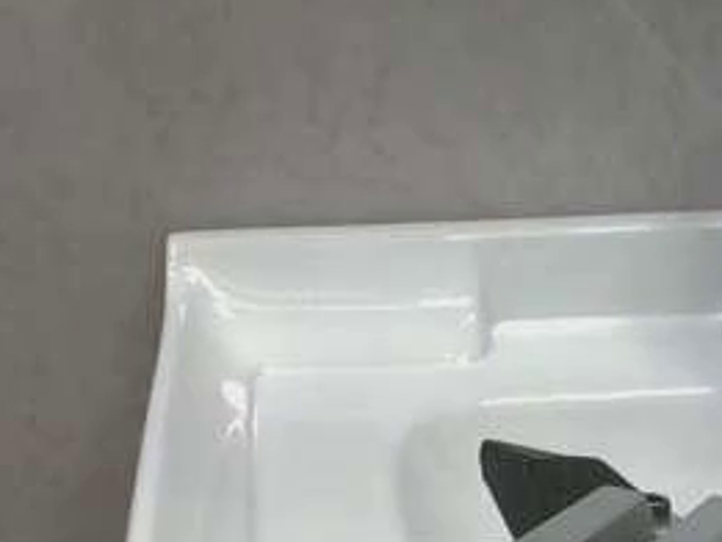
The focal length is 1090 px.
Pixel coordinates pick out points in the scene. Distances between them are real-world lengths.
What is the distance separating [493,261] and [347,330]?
4.41 inches

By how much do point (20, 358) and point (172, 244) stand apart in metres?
0.158

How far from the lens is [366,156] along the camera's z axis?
761mm

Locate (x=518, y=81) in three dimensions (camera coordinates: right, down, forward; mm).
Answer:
(103, -128, 750)

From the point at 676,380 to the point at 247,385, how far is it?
0.891ft

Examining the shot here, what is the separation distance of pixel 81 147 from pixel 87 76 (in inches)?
2.04

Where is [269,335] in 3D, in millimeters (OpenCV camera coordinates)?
(-63, 44, 741)

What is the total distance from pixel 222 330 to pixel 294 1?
0.737 ft

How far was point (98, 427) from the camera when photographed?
828 millimetres

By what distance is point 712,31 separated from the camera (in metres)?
0.750

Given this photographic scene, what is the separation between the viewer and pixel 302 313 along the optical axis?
2.455ft

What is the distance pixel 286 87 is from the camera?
0.735m

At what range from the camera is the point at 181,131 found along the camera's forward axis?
74.0 cm

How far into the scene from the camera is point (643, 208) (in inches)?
31.33

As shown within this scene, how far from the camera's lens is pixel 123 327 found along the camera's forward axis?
0.796 meters

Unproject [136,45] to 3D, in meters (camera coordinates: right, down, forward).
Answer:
(-0.151, -0.152, 0.713)

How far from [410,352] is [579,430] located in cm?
11.5

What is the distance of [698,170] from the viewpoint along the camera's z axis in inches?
31.06
